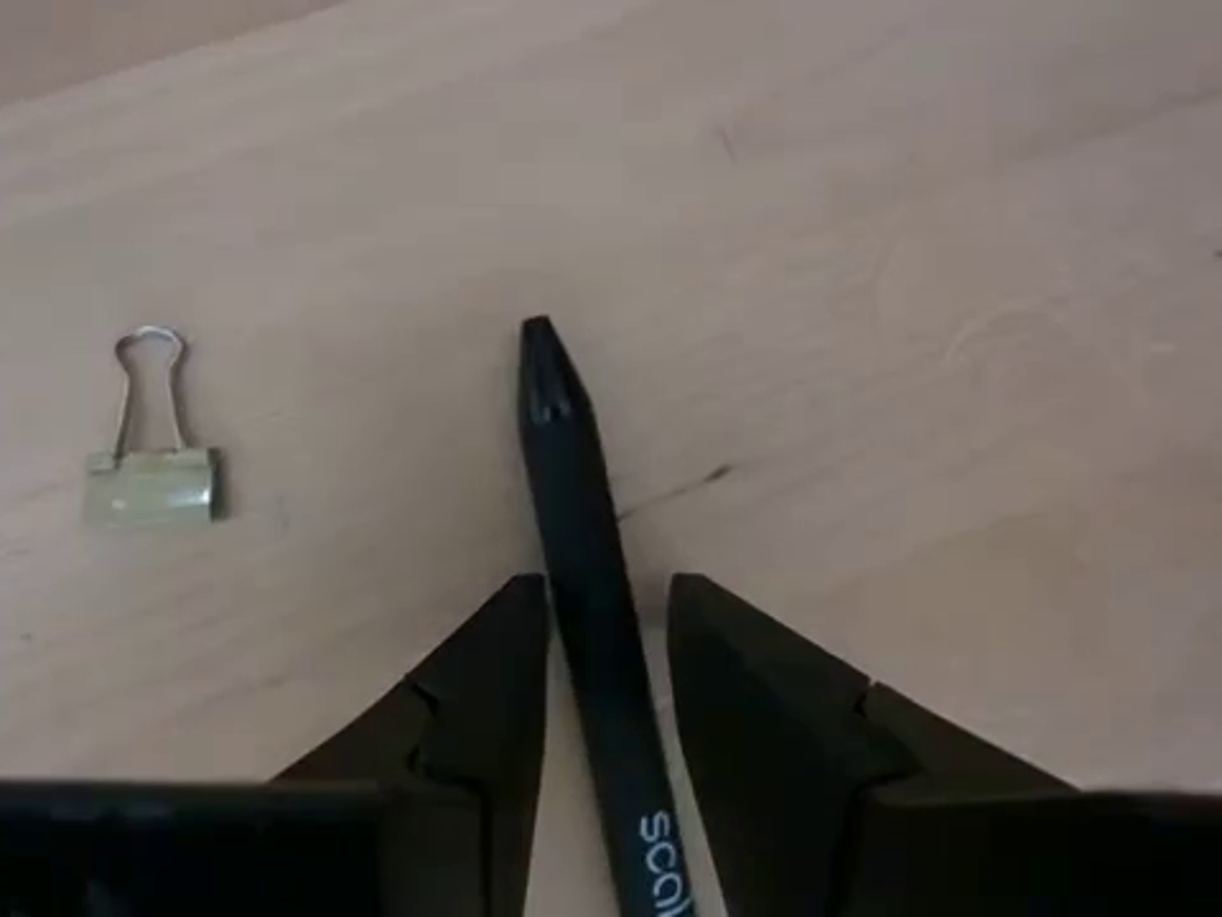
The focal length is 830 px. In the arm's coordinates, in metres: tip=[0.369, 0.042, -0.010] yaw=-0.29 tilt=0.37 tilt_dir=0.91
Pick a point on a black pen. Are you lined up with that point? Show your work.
Black pen: pixel (576, 510)
Going straight down, the gripper lands at: (582, 611)
Gap right in the image ~ -0.003 m
Gap up in the image ~ 0.014 m
Image right, in the arm's axes = (cos(yaw), sin(yaw)) = (cos(-0.29), sin(-0.29)) = (0.958, -0.286)
Image up, in the arm's axes = (-sin(yaw), cos(yaw)) = (0.286, 0.958)
Move = gap right * image right + gap up * image up = -0.003 * (0.958, -0.286) + 0.014 * (0.286, 0.958) = (0.001, 0.014) m
New position = tip + move = (0.369, 0.042) + (0.001, 0.014) = (0.370, 0.056) m
Length of the move = sqrt(0.001**2 + 0.014**2) = 0.014 m
Lined up (within 0.02 m)? 0.014 < 0.02, so yes
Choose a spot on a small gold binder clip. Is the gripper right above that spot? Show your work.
Small gold binder clip: pixel (146, 485)
Going straight down, the gripper lands at: (582, 611)
Gap right in the image ~ -0.056 m
Gap up in the image ~ 0.017 m
Image right, in the arm's axes = (cos(yaw), sin(yaw)) = (cos(-0.29), sin(-0.29)) = (0.958, -0.286)
Image up, in the arm's axes = (-sin(yaw), cos(yaw)) = (0.286, 0.958)
Move = gap right * image right + gap up * image up = -0.056 * (0.958, -0.286) + 0.017 * (0.286, 0.958) = (-0.049, 0.032) m
New position = tip + move = (0.369, 0.042) + (-0.049, 0.032) = (0.320, 0.074) m
Length of the move = sqrt((-0.049)**2 + 0.032**2) = 0.059 m
Lined up (within 0.02 m)? 0.059 >= 0.02, so no
